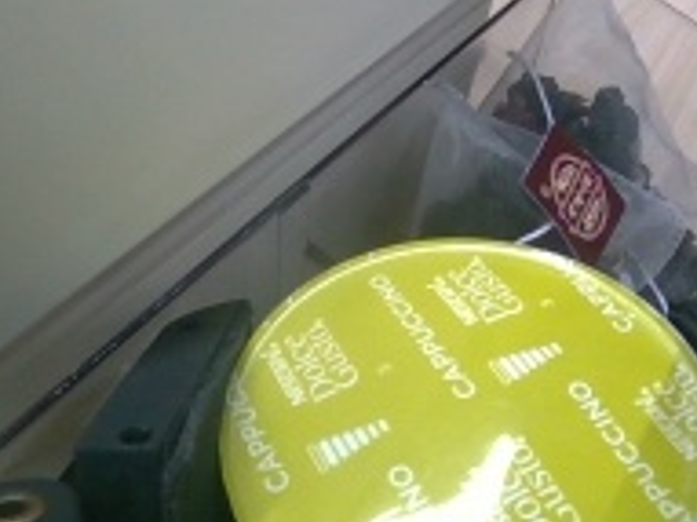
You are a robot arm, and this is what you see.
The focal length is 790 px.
Taking pixel (560, 370) as the reference, how far behind it is pixel (483, 191) in depth? [mm] -> Something like 67mm.
What is the distance between the camera and the pyramid tea bag at (596, 147)? [mm] -> About 164mm from the camera.
For my depth test, please say which of the yellow-green coffee capsule at (479, 454) and pixel (592, 41) is the farther object. -> Pixel (592, 41) is farther.
